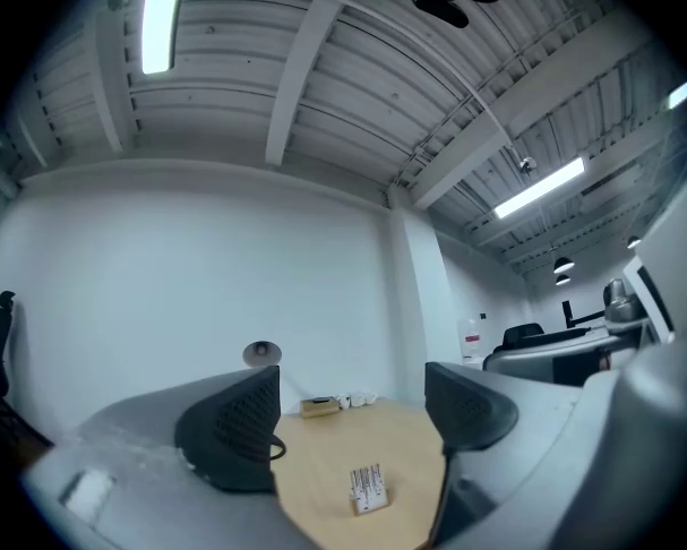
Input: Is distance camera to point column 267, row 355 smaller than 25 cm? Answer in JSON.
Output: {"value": false}
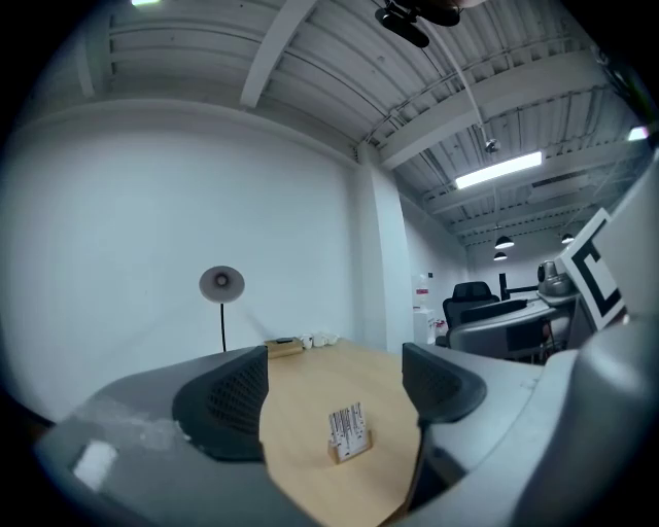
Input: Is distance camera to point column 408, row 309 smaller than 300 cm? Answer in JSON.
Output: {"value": true}
